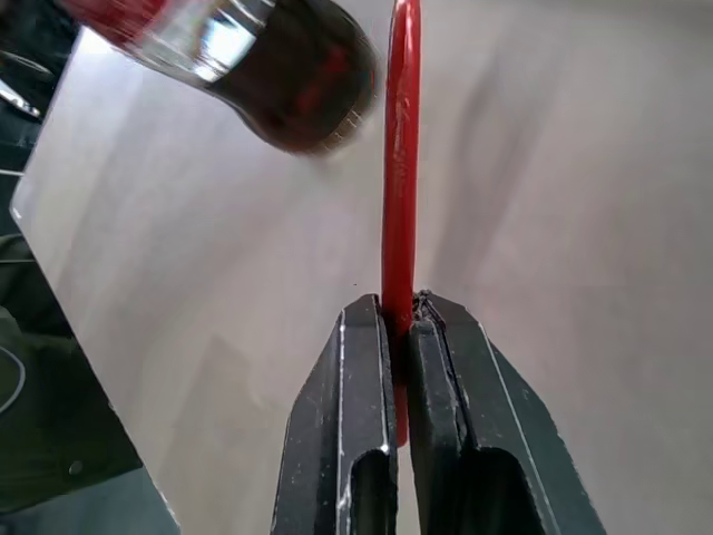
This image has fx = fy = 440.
the red bottle opener @ [400, 167] range from camera (cm) = 8
the spot at pixel [237, 74] range from camera (cm) = 14
the spot at pixel [117, 279] range from camera (cm) = 28
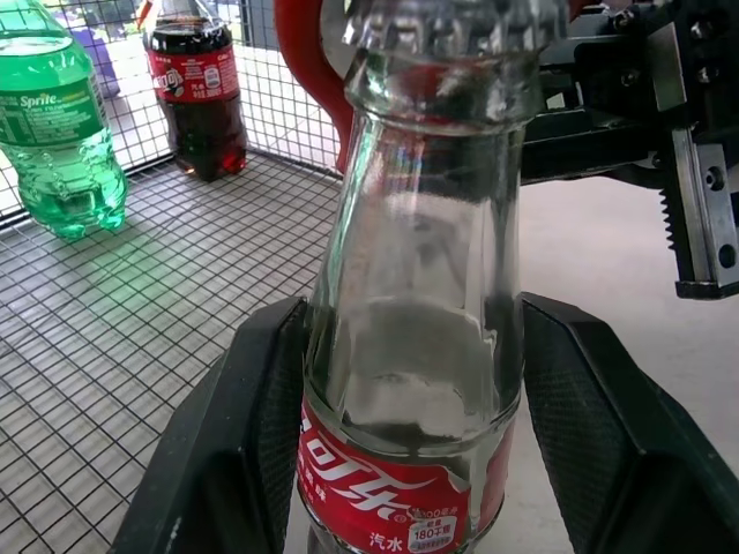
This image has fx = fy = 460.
the spot at pixel [401, 107] range from camera (cm) = 7
the spot at pixel [542, 396] range from camera (cm) = 9
the spot at pixel [86, 119] range from camera (cm) = 25
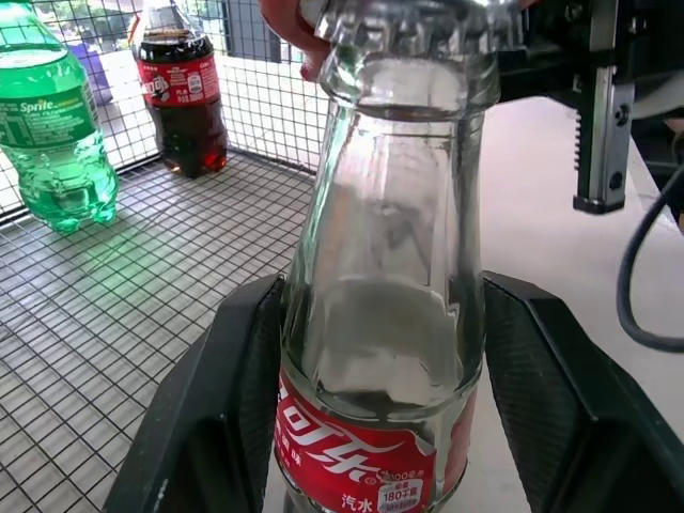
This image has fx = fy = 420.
the spot at pixel [117, 449] range from camera (cm) = 18
the spot at pixel [337, 33] range from camera (cm) = 7
the spot at pixel [118, 298] range from camera (cm) = 25
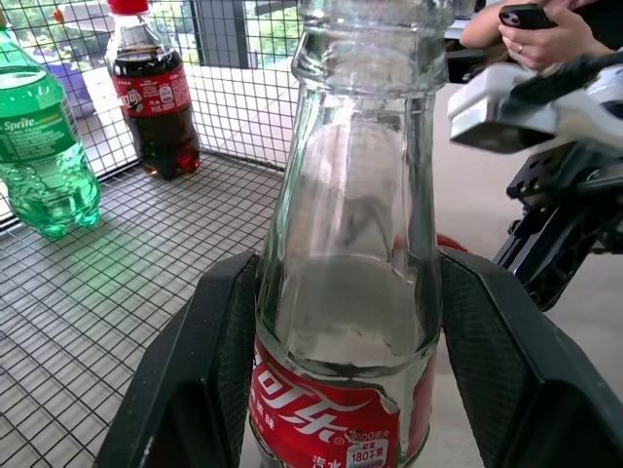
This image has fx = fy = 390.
the spot at pixel [166, 176] range from camera (cm) = 37
the spot at pixel [24, 145] range from camera (cm) = 24
the spot at pixel [45, 122] range from camera (cm) = 25
